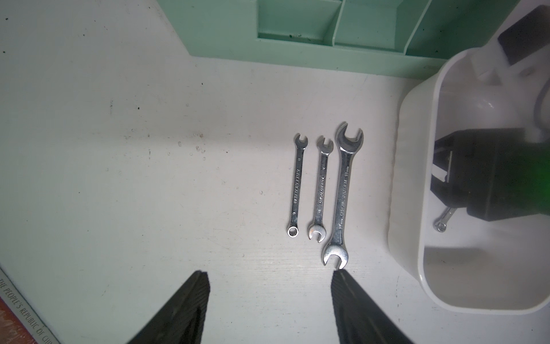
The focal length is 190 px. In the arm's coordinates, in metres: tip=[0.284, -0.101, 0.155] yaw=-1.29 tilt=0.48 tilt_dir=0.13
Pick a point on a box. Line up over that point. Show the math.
Box: at (410, 148)
Going straight down, the gripper lands at: (263, 212)
Offset right in the picture ≈ 0.164 m
Offset up in the picture ≈ 0.072 m
Picture right, in the arm's axes = (cos(yaw), sin(yaw)) = (cos(-1.29), sin(-1.29)) = (0.277, -0.961)
Picture up, in the arm's axes = (-sin(yaw), cos(yaw)) = (0.961, 0.277)
Move = offset right · picture right + offset up · picture up = 0.164 · (0.277, -0.961) + 0.072 · (0.961, 0.277) = (0.115, -0.138) m
New position = tip + move = (0.284, -0.101) + (0.115, -0.138) = (0.399, -0.239) m
Distance to move = √(0.115² + (-0.138)²) = 0.180 m
Lined up before moving (within 0.02 m)? 0.180 ≥ 0.02, so no
